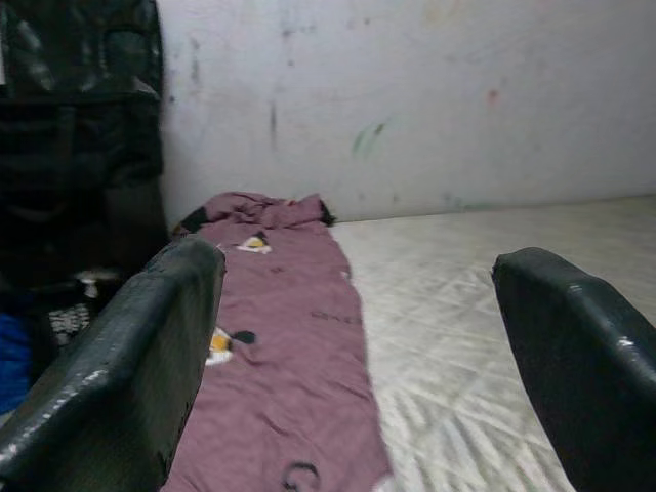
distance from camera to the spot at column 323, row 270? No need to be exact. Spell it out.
Ninety-nine centimetres
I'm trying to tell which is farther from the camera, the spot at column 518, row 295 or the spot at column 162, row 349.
The spot at column 518, row 295
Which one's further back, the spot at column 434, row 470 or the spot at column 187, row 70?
The spot at column 187, row 70
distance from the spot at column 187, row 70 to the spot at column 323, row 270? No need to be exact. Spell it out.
Eighty-one centimetres
